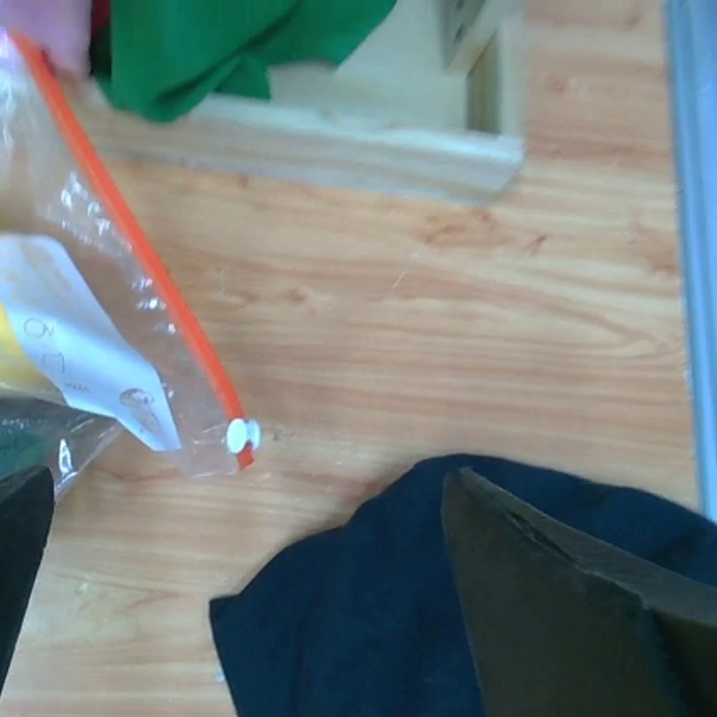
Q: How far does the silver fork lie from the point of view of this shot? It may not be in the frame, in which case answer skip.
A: skip
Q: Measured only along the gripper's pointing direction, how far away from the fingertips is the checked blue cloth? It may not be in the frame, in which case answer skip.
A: skip
